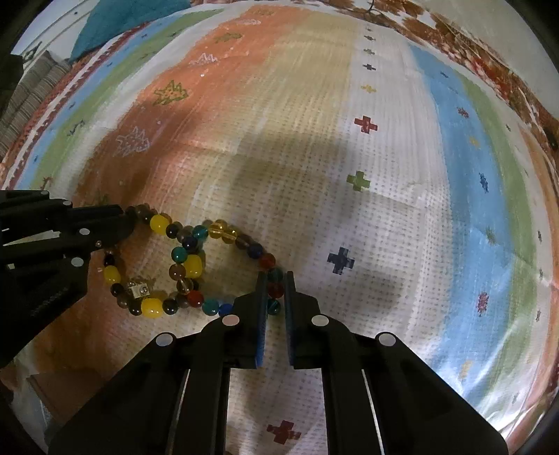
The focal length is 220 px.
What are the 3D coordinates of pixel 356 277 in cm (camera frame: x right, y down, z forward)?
(4.5, 2.8, 11.7)

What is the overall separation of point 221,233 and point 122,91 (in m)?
0.245

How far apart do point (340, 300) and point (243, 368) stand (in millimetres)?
69

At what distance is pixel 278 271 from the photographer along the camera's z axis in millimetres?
118

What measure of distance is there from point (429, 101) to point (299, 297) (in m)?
0.257

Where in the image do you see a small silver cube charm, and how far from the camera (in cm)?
[139, 290], 11.1 cm

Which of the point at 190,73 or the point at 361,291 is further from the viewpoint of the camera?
the point at 190,73

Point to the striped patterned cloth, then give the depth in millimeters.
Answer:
(384, 174), 138 millimeters

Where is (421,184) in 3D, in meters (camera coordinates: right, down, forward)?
(0.109, -0.034, 0.136)

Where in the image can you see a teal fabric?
[115,25]

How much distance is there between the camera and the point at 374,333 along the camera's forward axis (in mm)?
106

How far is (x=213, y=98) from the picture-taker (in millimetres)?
162

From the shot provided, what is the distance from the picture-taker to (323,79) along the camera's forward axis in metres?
0.172

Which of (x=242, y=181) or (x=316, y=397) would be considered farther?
(x=242, y=181)

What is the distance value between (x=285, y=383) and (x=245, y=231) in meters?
0.092

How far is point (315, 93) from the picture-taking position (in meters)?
0.164

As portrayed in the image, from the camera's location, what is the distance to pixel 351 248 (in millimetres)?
122

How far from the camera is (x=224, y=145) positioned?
0.146 meters

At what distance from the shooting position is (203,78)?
17.3 centimetres

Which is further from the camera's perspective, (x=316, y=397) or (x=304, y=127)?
(x=304, y=127)
